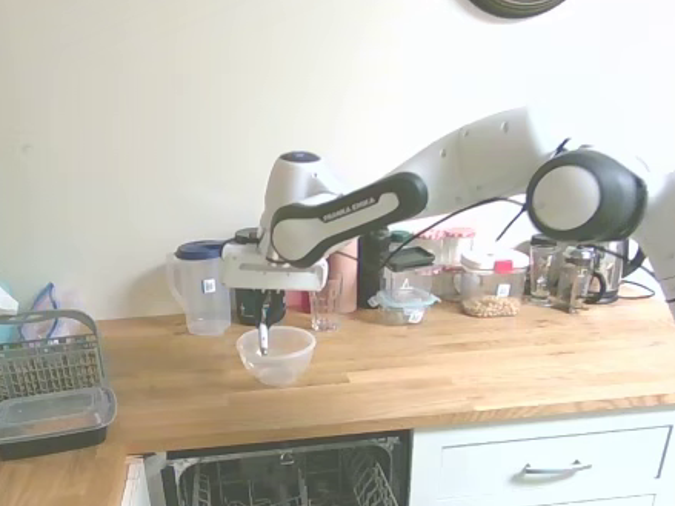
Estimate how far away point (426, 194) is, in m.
0.82
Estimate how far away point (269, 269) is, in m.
1.12
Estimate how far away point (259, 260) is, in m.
1.10
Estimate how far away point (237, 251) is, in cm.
108.9
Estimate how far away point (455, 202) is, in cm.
82.5
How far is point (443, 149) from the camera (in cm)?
81.0
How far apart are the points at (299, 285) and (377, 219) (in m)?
0.32
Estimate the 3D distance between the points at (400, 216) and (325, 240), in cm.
11.9
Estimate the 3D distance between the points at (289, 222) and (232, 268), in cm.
20.6
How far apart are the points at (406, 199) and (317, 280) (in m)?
0.35
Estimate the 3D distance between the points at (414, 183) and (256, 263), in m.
0.36
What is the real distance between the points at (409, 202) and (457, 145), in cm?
9.3
